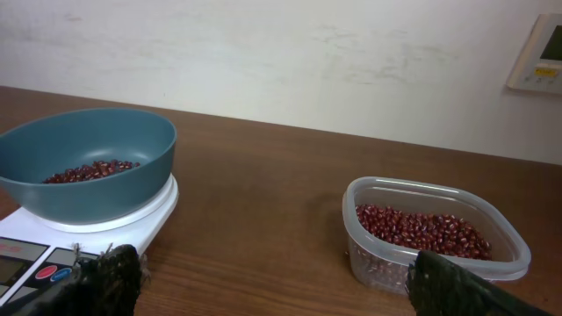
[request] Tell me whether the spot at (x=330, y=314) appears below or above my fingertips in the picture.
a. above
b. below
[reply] b.
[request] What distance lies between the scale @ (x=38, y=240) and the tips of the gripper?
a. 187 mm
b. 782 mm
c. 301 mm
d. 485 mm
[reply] c.
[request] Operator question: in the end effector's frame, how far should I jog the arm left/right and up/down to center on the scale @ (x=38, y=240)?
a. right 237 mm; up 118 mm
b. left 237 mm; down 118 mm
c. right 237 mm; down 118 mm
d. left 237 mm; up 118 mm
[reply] b.
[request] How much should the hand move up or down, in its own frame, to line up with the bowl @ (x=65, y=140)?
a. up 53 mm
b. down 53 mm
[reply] b.
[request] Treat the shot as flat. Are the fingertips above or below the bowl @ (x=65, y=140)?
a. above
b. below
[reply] b.
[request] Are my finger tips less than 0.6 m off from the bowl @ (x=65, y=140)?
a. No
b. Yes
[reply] b.
